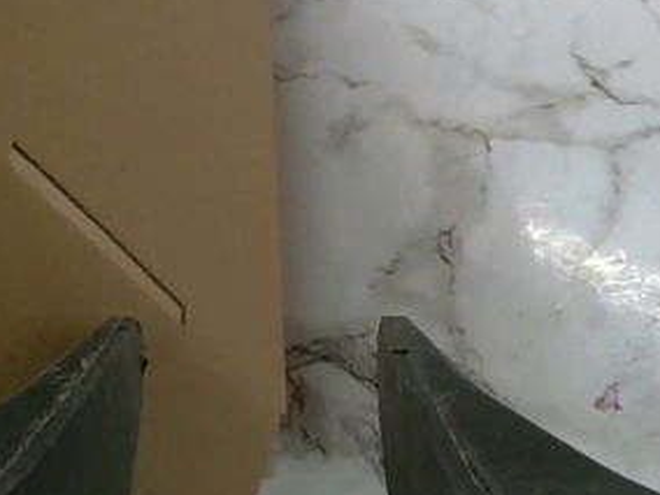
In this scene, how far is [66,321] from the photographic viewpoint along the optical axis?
0.150 meters

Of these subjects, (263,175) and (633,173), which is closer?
(263,175)

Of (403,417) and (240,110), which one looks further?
(240,110)

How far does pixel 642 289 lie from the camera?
10.34 inches

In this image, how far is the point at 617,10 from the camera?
290 millimetres

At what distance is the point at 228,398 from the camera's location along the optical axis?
19.2cm

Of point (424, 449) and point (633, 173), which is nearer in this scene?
point (424, 449)

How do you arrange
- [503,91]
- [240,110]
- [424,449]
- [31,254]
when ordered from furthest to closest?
[503,91] > [240,110] > [31,254] > [424,449]

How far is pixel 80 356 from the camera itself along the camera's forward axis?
0.122 meters

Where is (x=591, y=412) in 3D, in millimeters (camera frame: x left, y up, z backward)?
(-73, -46, -260)

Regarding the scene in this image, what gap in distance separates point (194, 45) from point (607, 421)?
15.1 centimetres

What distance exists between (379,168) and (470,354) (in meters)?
0.073

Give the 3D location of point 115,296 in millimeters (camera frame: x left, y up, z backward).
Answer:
(37, -8, -158)

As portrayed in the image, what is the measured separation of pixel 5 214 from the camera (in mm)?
136

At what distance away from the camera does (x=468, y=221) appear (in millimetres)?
294

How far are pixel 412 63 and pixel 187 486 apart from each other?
0.609ft

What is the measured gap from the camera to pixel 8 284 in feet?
0.457

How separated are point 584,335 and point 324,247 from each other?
0.094 m

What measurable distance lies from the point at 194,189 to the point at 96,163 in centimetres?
3.9

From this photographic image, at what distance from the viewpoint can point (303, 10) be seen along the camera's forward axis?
0.352m

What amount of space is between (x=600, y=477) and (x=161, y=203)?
4.59 inches

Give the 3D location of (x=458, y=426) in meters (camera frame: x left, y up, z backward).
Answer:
(-0.013, -0.018, -0.096)

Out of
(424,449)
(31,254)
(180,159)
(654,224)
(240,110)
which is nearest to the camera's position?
(424,449)
